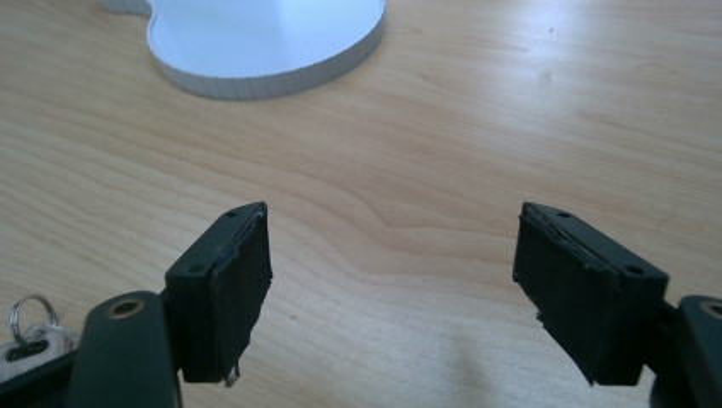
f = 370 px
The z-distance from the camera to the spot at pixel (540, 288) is 0.086 metres.
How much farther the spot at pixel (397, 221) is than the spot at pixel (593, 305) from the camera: 0.099 metres.
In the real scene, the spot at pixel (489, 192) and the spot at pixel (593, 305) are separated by 0.110 metres, point to point.
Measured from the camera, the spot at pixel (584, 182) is 0.176 metres away.
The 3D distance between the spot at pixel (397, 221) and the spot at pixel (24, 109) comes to 0.250 metres.
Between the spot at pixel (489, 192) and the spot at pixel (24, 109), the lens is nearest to the spot at pixel (489, 192).
